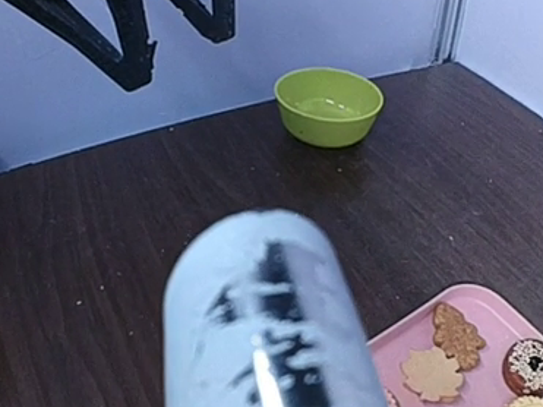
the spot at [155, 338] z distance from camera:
33.7 cm.
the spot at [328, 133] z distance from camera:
48.2 cm.
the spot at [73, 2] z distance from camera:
45.6 cm.
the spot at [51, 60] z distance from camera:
48.8 cm.
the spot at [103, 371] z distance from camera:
31.3 cm.
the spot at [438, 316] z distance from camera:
34.4 cm.
